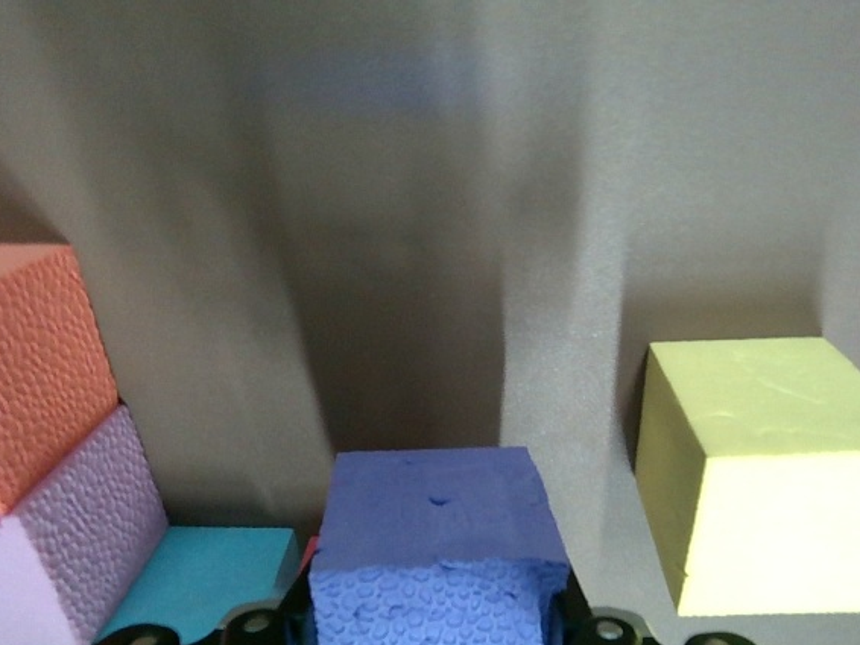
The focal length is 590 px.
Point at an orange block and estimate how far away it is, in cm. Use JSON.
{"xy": [52, 383], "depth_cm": 17.7}
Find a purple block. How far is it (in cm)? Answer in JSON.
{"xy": [72, 547], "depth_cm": 18.4}
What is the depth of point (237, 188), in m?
0.174
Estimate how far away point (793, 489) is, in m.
0.148
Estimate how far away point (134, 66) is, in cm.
15.8
